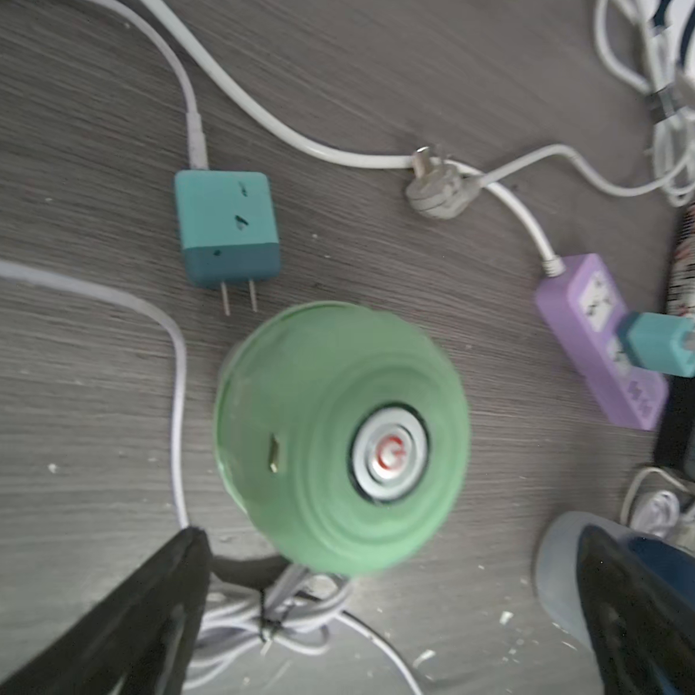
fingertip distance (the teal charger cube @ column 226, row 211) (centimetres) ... 14.5
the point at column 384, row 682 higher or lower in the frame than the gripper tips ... lower
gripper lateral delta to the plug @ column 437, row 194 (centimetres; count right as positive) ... +3.2
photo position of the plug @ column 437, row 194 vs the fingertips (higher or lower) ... higher
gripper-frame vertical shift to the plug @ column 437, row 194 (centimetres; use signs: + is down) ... -5.0
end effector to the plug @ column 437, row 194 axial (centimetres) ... 17.9
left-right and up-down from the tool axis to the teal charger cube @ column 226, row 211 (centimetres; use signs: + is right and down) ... [-7.0, -5.3]
